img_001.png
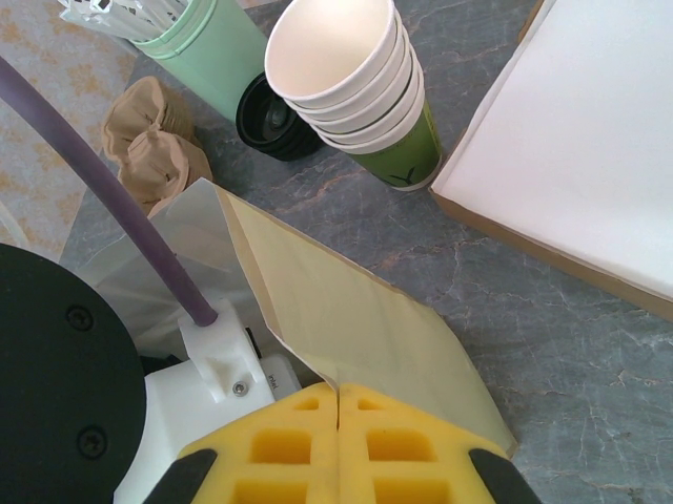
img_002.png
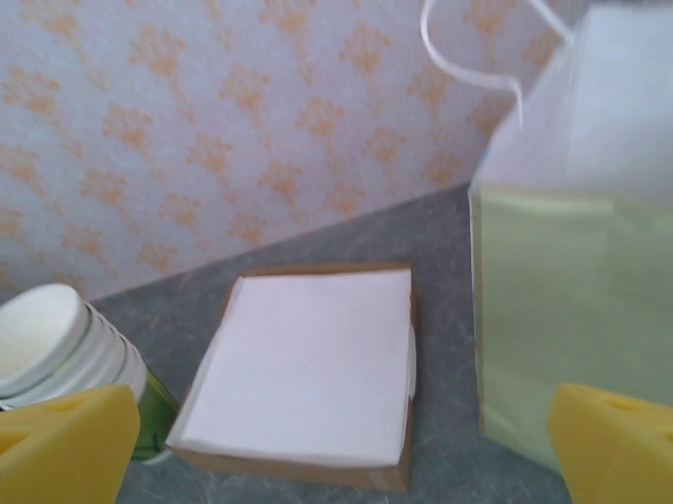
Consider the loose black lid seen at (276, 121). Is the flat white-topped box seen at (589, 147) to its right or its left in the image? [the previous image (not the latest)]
right
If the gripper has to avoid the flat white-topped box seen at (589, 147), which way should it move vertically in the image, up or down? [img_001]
down
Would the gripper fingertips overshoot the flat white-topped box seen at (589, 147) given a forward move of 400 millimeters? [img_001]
Yes
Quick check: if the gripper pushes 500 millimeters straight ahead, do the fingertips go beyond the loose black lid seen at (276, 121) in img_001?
Yes
